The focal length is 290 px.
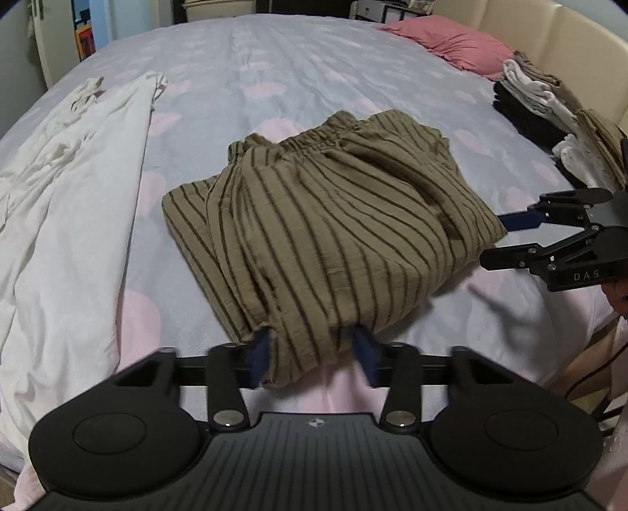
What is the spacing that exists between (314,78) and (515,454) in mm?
579

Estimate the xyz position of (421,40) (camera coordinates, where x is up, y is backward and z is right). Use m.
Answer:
(0.983, -0.964, 0.472)

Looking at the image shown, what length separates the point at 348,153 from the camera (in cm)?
22.7

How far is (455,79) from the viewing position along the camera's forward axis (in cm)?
66.4

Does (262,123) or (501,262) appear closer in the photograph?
(501,262)

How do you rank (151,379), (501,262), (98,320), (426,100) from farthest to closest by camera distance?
(426,100), (501,262), (98,320), (151,379)

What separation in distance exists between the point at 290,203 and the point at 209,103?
0.315 meters

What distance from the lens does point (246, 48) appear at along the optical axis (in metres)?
0.598

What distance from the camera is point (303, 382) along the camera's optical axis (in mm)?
178

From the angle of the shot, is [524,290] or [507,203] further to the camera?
[507,203]

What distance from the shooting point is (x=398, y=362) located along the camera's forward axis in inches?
3.54

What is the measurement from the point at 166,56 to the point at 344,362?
853 millimetres

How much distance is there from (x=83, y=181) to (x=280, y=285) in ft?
0.890

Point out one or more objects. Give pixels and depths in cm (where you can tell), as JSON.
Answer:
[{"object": "olive striped garment", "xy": [329, 219], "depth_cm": 17.8}, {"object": "long white garment", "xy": [66, 204], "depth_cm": 22.4}, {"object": "dotted bedsheet", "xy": [298, 70], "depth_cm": 49.4}, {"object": "beige headboard", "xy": [550, 28]}, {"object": "pink pillow", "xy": [459, 45], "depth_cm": 80.3}]

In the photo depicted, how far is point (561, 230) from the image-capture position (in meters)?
0.312

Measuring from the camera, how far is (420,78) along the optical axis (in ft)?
1.913

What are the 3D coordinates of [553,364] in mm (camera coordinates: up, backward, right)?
(-97, -197, 226)

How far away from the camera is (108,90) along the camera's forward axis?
0.433m
